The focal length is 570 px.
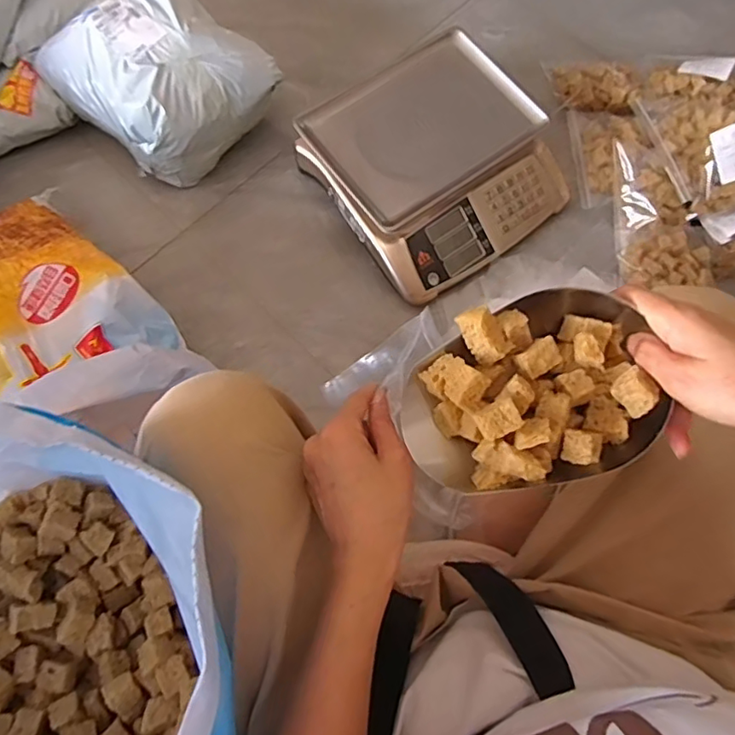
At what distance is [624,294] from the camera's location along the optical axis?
0.364 metres

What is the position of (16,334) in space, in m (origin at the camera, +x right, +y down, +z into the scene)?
(-0.405, -0.038, 0.656)

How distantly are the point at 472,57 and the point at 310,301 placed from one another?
46.8 centimetres

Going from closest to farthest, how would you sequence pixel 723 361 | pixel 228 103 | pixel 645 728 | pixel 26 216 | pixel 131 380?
pixel 645 728, pixel 723 361, pixel 131 380, pixel 26 216, pixel 228 103

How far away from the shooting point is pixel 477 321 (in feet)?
1.184

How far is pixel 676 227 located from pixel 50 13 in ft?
3.427

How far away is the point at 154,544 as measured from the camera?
0.357 metres

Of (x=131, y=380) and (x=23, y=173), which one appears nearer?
(x=131, y=380)

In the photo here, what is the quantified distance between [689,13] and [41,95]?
117.5 cm

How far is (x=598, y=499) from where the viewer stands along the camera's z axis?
46.0 cm

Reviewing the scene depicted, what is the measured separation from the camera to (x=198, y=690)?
258 mm

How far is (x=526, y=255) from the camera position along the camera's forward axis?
0.926 meters

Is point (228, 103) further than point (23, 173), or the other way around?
point (23, 173)

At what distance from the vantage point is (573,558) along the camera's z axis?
476 millimetres

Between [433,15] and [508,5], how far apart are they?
0.476 ft

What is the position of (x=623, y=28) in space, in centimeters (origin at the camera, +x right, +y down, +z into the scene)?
(50.1, -66.3, 111.3)

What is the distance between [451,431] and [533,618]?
162 mm

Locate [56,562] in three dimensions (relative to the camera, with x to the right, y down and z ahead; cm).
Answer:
(-24.1, 15.1, 44.1)

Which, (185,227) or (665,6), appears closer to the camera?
(185,227)

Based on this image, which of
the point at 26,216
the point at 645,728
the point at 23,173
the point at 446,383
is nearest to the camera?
the point at 645,728

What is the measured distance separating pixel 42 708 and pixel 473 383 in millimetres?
381

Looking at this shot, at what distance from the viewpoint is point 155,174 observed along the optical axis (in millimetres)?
923

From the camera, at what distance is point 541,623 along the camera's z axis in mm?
410
